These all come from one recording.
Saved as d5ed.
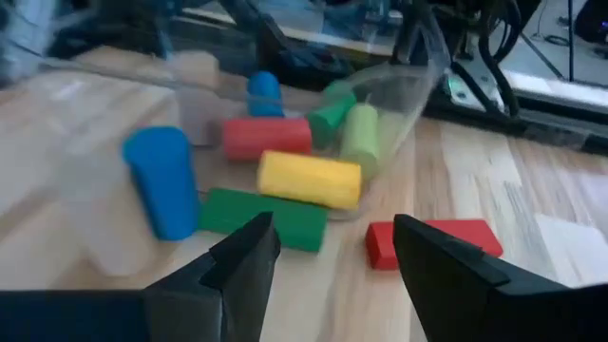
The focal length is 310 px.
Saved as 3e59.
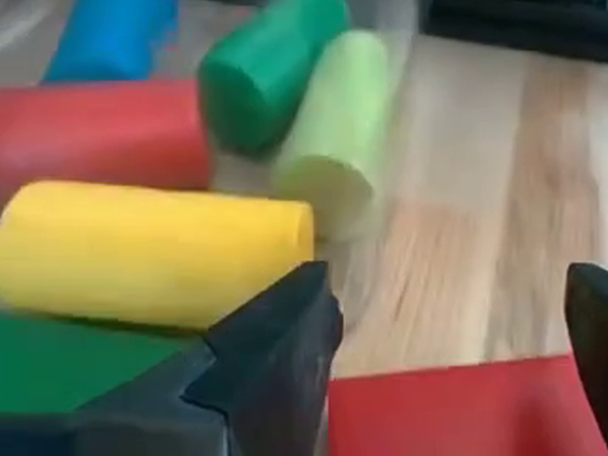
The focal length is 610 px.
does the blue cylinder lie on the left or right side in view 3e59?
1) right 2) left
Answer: 2
